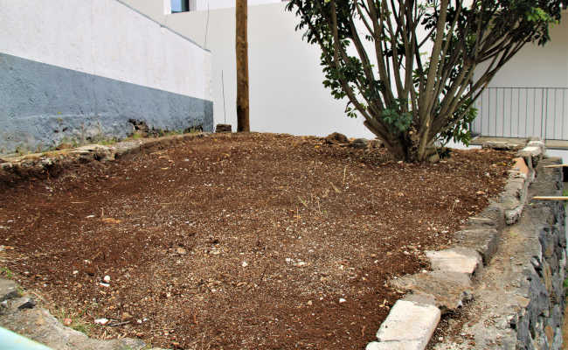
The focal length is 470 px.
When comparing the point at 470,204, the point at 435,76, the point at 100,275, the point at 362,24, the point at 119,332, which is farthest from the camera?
the point at 362,24

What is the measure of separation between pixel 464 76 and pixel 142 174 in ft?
12.3

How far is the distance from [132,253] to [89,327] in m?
0.78

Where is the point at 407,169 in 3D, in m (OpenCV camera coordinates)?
(1.33, -0.06, 5.07)

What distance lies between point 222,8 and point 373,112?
7304 millimetres

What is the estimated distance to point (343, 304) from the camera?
2.46 metres

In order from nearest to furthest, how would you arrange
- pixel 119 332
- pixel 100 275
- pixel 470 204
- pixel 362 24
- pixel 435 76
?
1. pixel 119 332
2. pixel 100 275
3. pixel 470 204
4. pixel 435 76
5. pixel 362 24

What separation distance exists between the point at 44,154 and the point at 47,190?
514mm

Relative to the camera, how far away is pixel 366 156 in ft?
18.8

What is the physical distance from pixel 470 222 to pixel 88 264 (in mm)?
2733

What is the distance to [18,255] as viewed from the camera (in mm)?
2832

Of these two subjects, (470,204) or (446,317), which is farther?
(470,204)

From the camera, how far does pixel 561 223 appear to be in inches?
238

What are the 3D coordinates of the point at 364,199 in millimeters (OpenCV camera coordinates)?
(699, 208, 4074)

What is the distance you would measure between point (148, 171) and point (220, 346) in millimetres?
3031

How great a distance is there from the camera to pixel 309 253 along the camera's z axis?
3.02 m

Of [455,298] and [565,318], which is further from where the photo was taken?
[565,318]

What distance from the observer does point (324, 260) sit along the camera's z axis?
115 inches

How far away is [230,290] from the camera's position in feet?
8.50

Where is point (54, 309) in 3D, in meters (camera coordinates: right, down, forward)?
(-1.13, 0.66, 2.32)

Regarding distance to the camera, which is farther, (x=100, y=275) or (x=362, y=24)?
(x=362, y=24)

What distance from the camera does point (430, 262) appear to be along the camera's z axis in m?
2.93

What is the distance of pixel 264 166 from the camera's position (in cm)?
500
